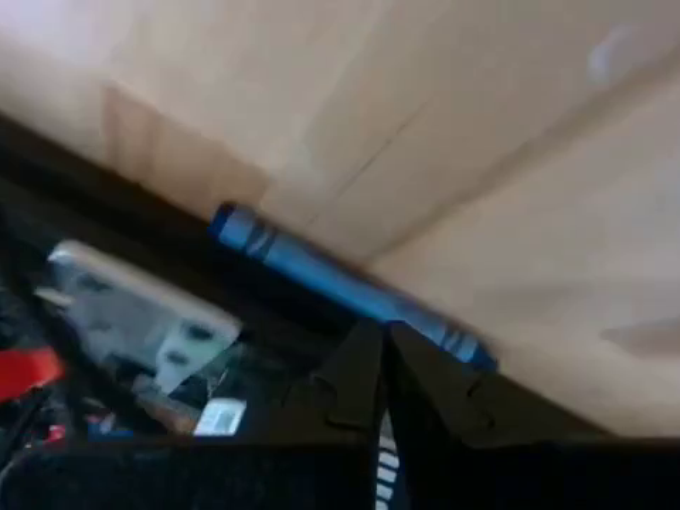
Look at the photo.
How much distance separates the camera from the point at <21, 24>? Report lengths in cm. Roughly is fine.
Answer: The point at <21, 24> sits about 8 cm away.
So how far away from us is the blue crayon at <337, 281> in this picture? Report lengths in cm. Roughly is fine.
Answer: Depth: 12 cm.
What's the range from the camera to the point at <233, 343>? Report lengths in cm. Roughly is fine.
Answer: It's about 13 cm away.
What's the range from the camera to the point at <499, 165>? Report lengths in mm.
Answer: Looks like 77 mm.
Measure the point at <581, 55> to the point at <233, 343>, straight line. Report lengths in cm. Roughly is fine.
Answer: Roughly 11 cm.
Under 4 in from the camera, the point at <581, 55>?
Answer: Yes
